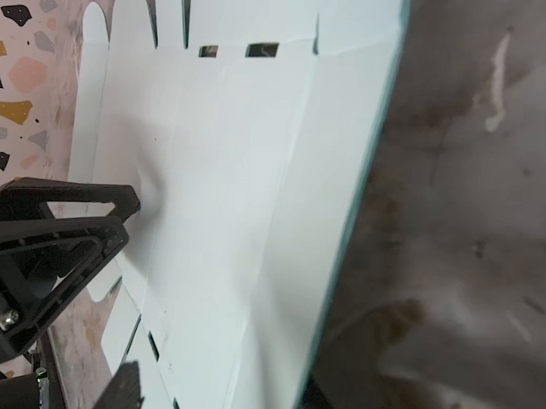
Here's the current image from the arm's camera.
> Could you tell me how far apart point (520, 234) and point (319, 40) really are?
Just about 59 mm.
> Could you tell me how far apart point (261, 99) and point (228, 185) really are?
Just about 32 mm.
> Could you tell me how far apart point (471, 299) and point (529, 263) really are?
Just about 13 mm.
